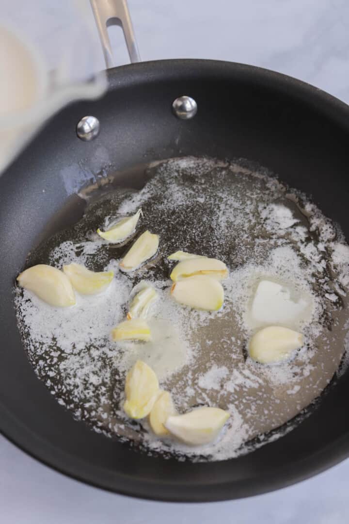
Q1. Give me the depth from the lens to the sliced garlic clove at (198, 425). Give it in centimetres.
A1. 44.1 centimetres

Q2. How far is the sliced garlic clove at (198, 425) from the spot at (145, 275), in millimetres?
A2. 111 millimetres

